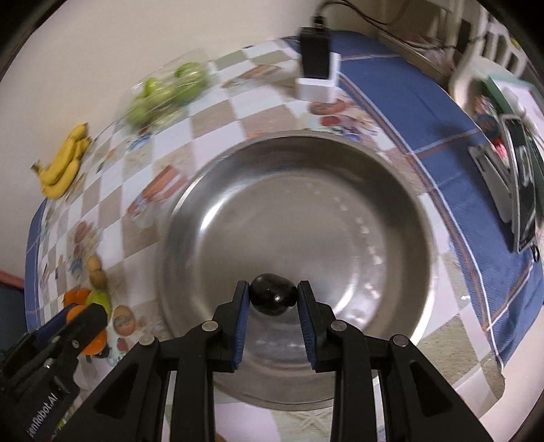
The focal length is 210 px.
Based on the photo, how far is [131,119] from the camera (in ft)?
0.86

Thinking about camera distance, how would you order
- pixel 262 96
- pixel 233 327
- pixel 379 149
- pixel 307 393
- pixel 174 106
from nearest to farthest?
1. pixel 233 327
2. pixel 307 393
3. pixel 379 149
4. pixel 262 96
5. pixel 174 106

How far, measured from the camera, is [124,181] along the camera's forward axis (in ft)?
0.84

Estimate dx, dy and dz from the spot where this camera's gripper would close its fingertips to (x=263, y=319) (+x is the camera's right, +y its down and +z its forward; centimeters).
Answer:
(-0.8, 3.7, 4.0)

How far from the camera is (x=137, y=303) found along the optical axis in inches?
7.78

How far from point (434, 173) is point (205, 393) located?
263 mm

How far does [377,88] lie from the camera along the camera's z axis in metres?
0.22

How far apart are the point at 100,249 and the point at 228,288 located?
222mm

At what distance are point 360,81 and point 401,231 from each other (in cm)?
24.2

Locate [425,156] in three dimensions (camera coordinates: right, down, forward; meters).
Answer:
(0.178, -0.089, 0.180)

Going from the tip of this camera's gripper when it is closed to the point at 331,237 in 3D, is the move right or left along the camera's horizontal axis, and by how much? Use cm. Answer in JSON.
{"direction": "right", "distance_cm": 5.2}

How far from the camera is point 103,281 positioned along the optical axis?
0.682ft

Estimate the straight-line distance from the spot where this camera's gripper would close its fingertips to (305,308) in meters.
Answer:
0.04

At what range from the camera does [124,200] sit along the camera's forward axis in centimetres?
24.6

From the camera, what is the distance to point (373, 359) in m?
0.06

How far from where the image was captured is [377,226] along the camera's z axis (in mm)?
170

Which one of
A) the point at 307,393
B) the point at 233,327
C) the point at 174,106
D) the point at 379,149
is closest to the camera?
the point at 233,327

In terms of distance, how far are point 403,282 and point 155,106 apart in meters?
0.41

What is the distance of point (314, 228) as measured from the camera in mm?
183

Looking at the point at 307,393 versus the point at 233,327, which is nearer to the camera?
the point at 233,327

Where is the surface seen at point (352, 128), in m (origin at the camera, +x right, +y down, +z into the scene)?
(0.094, -0.122, 0.206)

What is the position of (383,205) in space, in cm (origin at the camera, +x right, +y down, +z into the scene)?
(10.1, -2.5, 16.6)

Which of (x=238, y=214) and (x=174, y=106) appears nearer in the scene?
(x=238, y=214)

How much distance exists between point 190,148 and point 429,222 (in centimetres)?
27.9

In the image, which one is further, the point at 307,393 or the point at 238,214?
the point at 238,214

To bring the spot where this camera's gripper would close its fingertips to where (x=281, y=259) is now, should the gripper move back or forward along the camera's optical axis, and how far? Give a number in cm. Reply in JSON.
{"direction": "forward", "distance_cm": 5.2}

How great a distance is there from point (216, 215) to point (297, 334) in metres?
0.14
